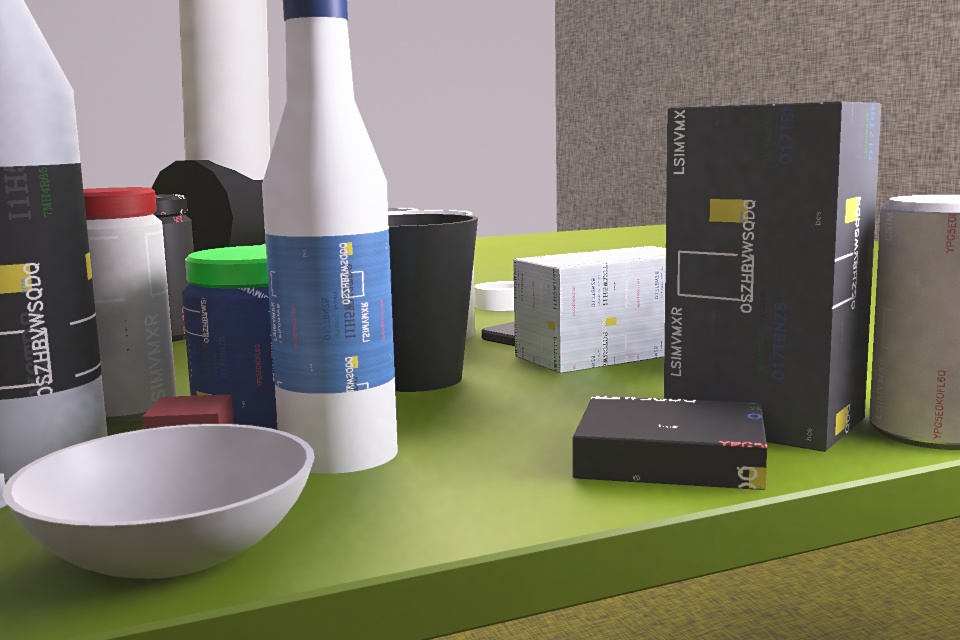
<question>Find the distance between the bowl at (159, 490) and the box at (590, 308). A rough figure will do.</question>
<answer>13 inches.</answer>
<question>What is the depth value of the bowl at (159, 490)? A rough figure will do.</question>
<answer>17 inches.</answer>
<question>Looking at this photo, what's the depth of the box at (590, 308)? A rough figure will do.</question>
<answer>26 inches.</answer>
